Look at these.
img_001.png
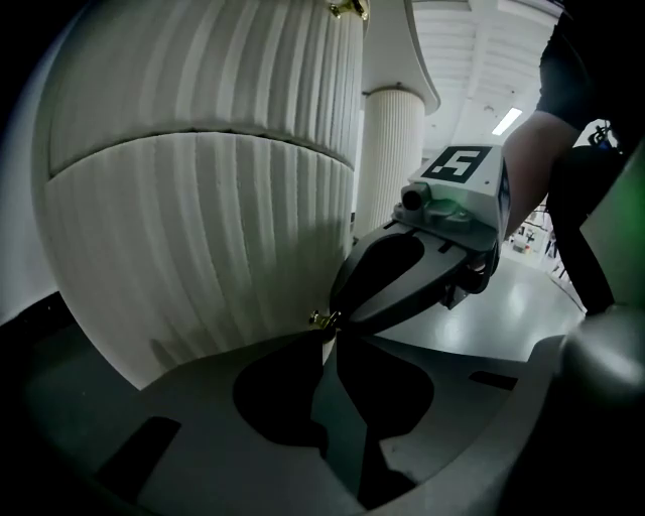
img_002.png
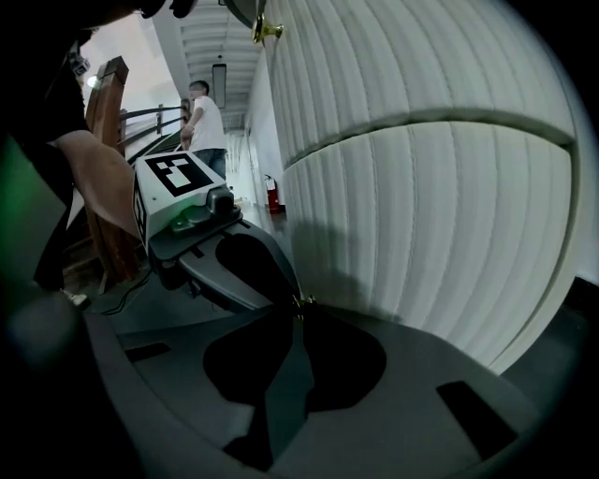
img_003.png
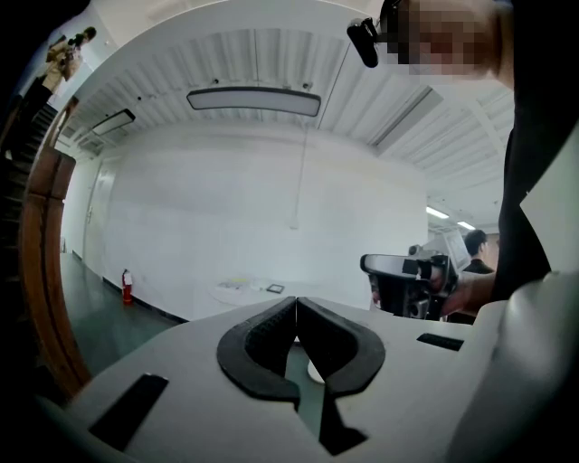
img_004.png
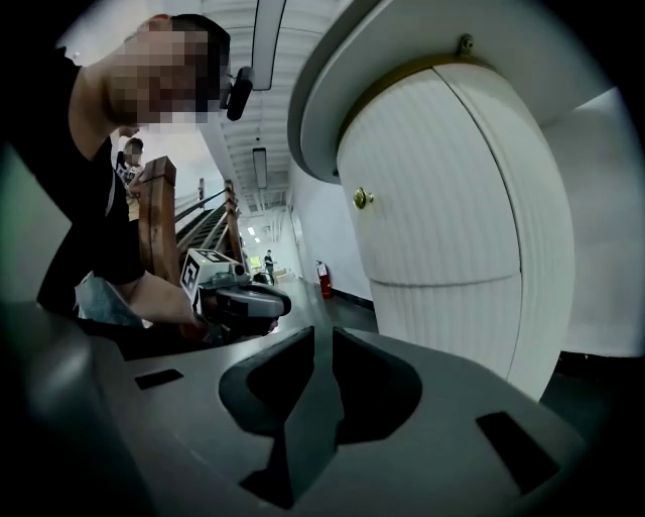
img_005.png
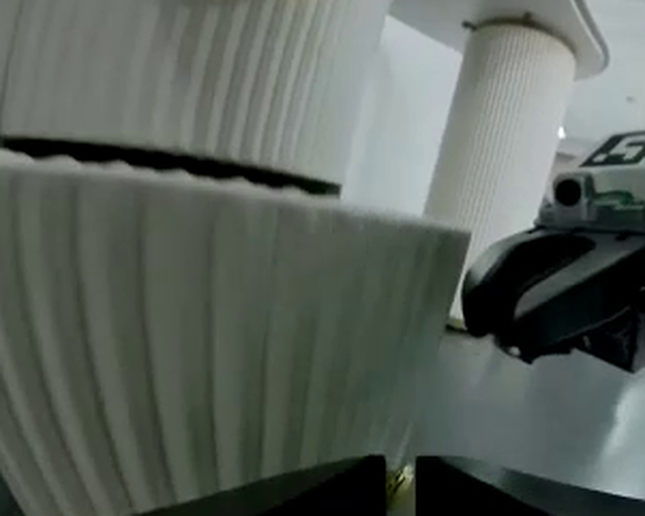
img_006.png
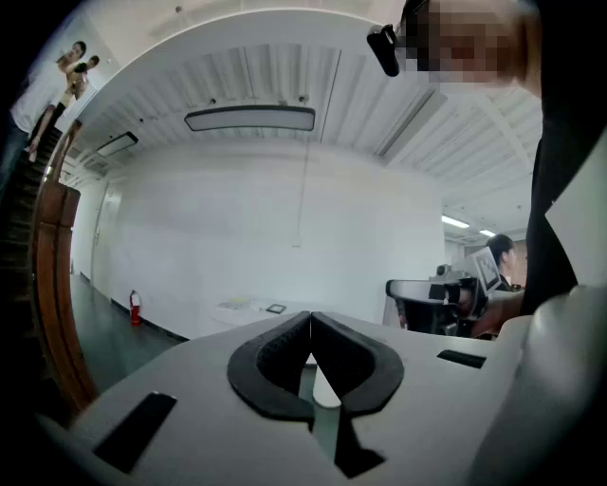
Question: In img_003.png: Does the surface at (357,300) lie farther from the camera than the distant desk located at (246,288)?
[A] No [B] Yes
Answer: B

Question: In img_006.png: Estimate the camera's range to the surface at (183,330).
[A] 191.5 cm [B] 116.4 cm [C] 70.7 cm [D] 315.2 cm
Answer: B

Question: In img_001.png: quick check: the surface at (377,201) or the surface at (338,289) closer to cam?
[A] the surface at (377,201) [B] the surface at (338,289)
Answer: B

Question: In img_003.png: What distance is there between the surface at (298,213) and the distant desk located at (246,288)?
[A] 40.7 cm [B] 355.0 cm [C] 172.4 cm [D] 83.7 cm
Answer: D

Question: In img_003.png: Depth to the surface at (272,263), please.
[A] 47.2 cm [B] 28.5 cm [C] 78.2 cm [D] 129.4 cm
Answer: D

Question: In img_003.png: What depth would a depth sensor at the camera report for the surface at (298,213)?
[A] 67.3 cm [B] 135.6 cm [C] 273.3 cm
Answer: B

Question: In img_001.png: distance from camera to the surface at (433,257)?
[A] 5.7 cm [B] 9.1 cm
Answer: B

